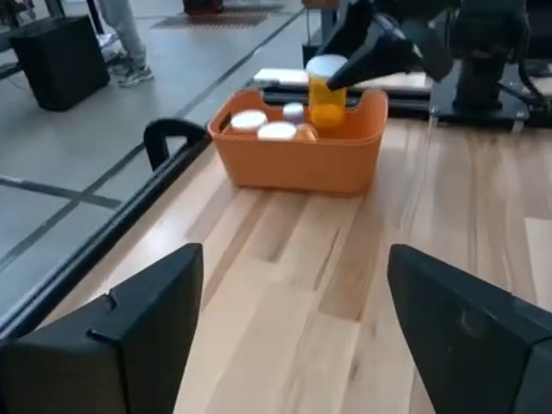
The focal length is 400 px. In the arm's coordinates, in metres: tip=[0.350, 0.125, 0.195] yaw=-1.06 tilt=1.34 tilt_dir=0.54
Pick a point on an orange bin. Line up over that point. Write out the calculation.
Orange bin: pixel (329, 165)
Going straight down, the gripper lands: below the image
Offset right in the image ≈ 0.039 m
Offset up in the image ≈ 0.299 m
Image right, in the arm's axes = (cos(yaw), sin(yaw)) = (cos(-1.06), sin(-1.06)) = (0.489, -0.872)
Image up, in the arm's axes = (-sin(yaw), cos(yaw)) = (0.872, 0.489)
Move = offset right * image right + offset up * image up = 0.039 * (0.489, -0.872) + 0.299 * (0.872, 0.489) = (0.280, 0.112) m
Goal = tip + move = (0.350, 0.125) + (0.280, 0.112) = (0.630, 0.237) m
Distance to move = sqrt(0.280^2 + 0.112^2) = 0.302 m
Lined up already (within 0.02 m)? 0.302 >= 0.02, so no
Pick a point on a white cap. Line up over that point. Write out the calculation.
White cap: pixel (279, 130)
Going straight down, the gripper lands: below the image
Offset right in the image ≈ -0.011 m
Offset up in the image ≈ 0.353 m
Image right, in the arm's axes = (cos(yaw), sin(yaw)) = (cos(-1.06), sin(-1.06)) = (0.489, -0.872)
Image up, in the arm's axes = (-sin(yaw), cos(yaw)) = (0.872, 0.489)
Move = offset right * image right + offset up * image up = -0.011 * (0.489, -0.872) + 0.353 * (0.872, 0.489) = (0.302, 0.182) m
Goal = tip + move = (0.350, 0.125) + (0.302, 0.182) = (0.652, 0.307) m
Distance to move = sqrt(0.302^2 + 0.182^2) = 0.353 m
Lined up already (within 0.02 m)? 0.353 >= 0.02, so no
